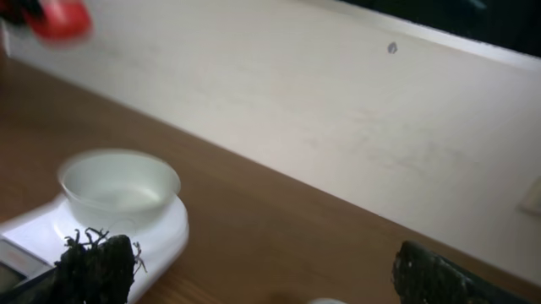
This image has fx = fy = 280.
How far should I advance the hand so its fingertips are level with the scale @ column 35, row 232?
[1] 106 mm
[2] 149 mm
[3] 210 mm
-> [2]
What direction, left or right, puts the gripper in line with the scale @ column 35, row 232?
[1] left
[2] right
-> [1]
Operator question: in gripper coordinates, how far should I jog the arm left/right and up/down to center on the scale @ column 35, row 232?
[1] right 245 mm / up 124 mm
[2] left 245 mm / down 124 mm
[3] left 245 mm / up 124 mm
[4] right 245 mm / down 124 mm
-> [2]
